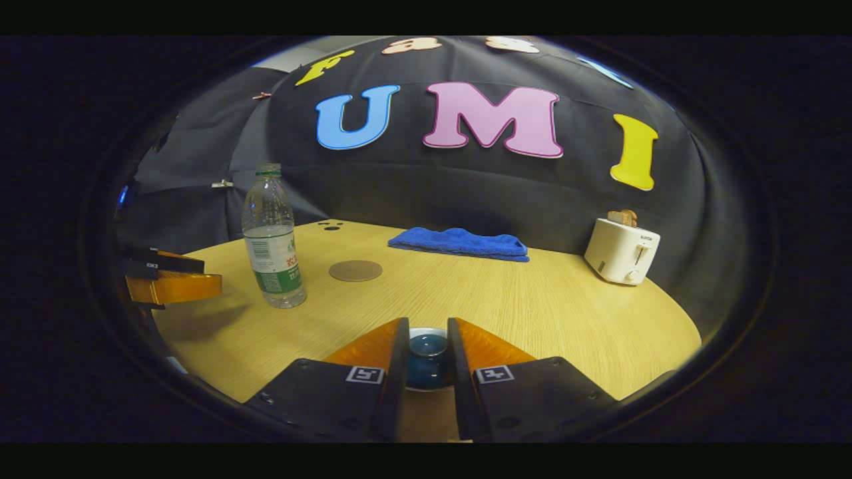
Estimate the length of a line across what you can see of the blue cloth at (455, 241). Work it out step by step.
True size: about 33.4 cm
Endpoints: (399, 235), (526, 249)
Apparent size = sqrt((526 - 399)^2 + (249 - 235)^2) = 128 px
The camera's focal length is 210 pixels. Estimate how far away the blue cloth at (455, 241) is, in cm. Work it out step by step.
Depth = focal length * true size / apparent size = 210 * 33.4 / 128 = 54.8 cm
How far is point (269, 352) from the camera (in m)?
0.153
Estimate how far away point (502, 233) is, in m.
0.598
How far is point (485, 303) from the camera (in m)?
0.296
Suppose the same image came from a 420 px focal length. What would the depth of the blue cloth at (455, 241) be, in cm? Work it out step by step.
Depth = focal length * true size / apparent size = 420 * 33.4 / 128 = 109.6 cm
